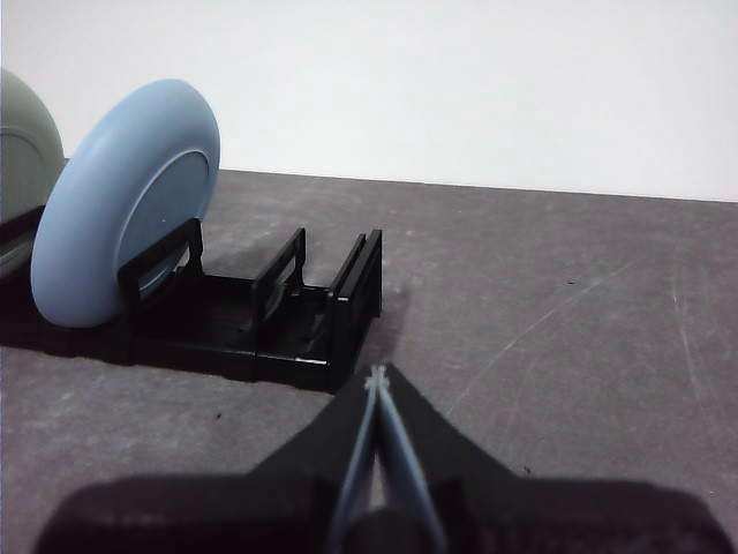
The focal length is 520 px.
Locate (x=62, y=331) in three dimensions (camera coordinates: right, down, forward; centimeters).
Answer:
(-23.6, 4.2, 39.1)

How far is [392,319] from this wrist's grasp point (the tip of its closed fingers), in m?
0.324

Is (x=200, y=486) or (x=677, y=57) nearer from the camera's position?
(x=200, y=486)

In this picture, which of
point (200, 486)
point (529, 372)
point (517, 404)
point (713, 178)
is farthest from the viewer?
point (713, 178)

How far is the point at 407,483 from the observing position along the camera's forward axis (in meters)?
0.088

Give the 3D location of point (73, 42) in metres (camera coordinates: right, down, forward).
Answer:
(-0.468, -0.358, 0.799)

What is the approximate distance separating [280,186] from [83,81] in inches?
14.47

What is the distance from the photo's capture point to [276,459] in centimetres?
8.4

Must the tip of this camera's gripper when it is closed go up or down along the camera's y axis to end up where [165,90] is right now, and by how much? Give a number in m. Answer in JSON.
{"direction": "up", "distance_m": 0.147}

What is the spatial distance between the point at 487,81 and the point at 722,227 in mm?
358

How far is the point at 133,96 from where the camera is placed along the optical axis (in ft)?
1.047

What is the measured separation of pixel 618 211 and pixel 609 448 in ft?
1.487

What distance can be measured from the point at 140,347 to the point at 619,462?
33.5 cm

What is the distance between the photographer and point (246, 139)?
82.6cm

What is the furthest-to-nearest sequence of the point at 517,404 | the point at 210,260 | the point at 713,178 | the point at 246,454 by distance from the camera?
the point at 713,178
the point at 210,260
the point at 517,404
the point at 246,454

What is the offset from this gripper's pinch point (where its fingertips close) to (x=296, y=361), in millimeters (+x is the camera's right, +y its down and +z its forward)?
(-57, 35, 233)

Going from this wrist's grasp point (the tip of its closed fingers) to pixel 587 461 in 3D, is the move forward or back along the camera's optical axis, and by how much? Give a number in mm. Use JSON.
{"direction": "forward", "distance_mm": 183}

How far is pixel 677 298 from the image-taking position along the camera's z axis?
0.493 metres

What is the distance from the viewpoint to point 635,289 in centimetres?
50.6

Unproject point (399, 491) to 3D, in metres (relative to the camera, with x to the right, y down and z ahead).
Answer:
(0.004, 0.040, 0.096)

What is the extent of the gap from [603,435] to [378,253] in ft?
0.702

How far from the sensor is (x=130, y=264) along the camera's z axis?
365 mm

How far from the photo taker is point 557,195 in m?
0.756

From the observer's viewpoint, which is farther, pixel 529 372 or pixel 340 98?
pixel 340 98

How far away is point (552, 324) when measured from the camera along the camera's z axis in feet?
1.477

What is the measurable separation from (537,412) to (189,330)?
0.888ft

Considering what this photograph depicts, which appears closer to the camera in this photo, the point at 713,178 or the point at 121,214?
the point at 121,214
